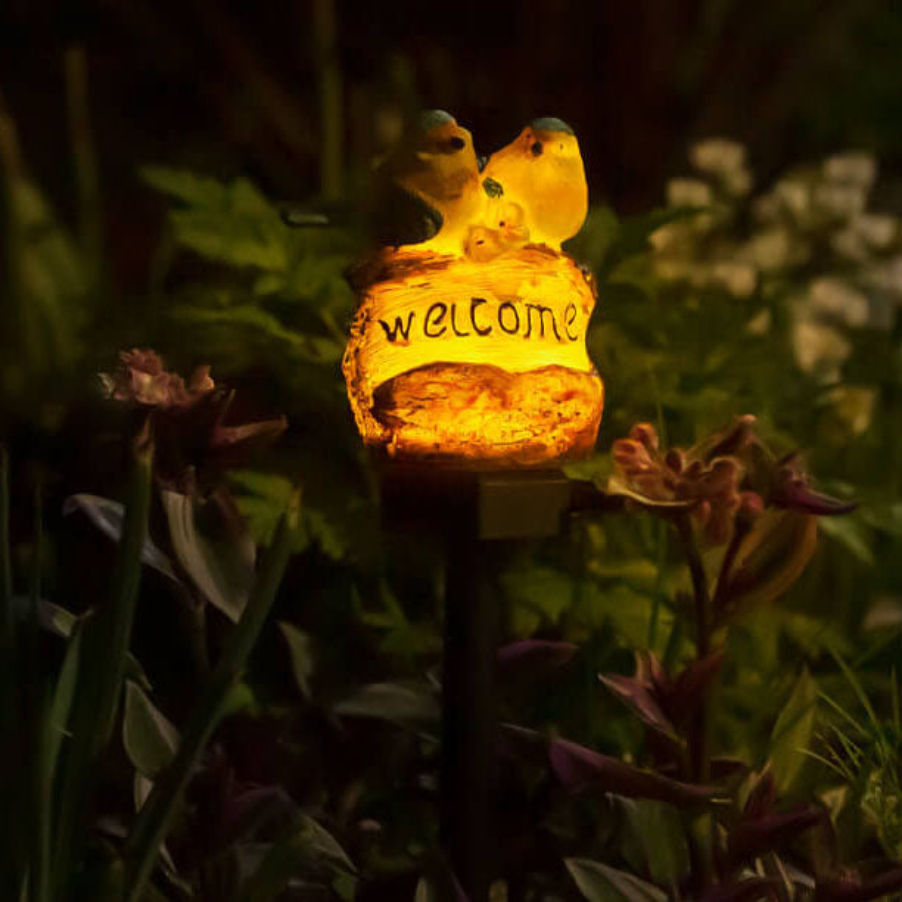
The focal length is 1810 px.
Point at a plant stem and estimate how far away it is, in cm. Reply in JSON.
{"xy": [700, 719], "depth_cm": 75.8}
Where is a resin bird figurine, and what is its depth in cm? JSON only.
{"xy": [429, 186], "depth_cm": 71.9}
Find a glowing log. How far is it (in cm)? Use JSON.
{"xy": [476, 358], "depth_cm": 72.7}
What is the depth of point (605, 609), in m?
0.909
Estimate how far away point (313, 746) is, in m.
0.853
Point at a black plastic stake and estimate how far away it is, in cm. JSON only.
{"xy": [470, 628], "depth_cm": 74.4}
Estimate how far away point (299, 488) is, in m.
0.924
